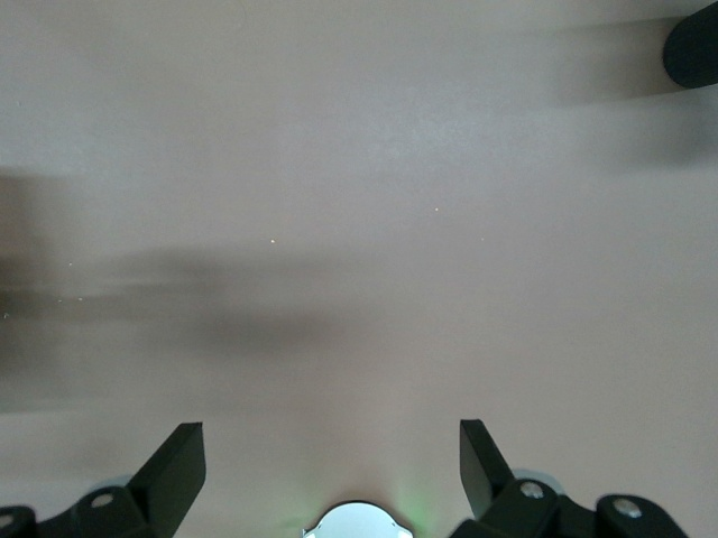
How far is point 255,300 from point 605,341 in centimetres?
55.1

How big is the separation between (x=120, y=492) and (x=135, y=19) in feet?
2.213

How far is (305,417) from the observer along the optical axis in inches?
27.83

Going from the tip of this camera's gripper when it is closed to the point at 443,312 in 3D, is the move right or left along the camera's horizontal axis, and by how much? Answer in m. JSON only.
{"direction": "right", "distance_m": 0.137}

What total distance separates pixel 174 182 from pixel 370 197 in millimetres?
288

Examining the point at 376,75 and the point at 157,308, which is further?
the point at 157,308

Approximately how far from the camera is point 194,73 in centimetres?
60.3

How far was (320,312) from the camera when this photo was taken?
67.1cm

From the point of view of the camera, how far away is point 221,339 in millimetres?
681

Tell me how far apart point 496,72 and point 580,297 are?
14.06 inches

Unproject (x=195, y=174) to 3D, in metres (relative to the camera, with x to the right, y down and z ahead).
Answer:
(-0.242, -0.141, 0.631)

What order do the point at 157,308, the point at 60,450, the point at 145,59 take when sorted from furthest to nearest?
the point at 60,450
the point at 157,308
the point at 145,59

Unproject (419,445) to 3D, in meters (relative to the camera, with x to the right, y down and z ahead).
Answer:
(0.095, 0.290, 0.717)

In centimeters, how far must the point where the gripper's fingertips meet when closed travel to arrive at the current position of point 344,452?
60.7

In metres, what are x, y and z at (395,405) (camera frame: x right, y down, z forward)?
(0.055, 0.218, 0.702)

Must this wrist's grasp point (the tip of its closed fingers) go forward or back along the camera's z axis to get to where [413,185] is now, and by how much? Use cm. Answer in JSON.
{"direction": "forward", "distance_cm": 46.9}

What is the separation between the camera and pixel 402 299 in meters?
0.667

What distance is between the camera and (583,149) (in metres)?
0.621

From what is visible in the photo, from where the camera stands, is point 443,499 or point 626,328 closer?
point 626,328

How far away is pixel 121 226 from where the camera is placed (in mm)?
646

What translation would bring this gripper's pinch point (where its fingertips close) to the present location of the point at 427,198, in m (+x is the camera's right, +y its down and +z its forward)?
(0.108, -0.165, 0.472)

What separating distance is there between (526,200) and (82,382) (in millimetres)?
754

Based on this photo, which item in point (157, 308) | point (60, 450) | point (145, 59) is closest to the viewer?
point (145, 59)

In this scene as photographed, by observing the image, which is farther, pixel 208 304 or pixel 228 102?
pixel 208 304

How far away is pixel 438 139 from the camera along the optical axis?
0.619m

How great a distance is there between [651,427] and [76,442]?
954 millimetres

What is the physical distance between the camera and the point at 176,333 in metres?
0.679
